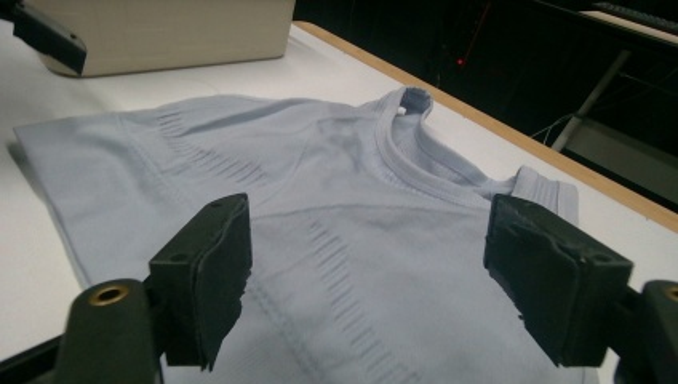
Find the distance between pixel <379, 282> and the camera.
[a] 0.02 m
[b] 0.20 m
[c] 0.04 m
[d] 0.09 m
b
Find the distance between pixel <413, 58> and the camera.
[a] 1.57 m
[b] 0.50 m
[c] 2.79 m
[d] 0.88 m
a
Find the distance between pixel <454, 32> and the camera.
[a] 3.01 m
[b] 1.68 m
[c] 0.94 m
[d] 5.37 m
b
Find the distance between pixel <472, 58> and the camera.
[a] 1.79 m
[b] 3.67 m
a
